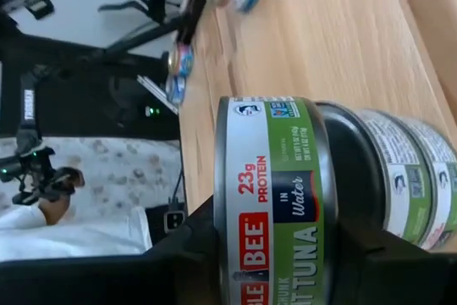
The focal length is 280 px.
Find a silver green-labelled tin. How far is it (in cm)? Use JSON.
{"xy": [276, 202], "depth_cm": 7.3}
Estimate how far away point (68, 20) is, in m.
2.946
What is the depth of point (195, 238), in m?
0.066
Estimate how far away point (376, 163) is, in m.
0.116
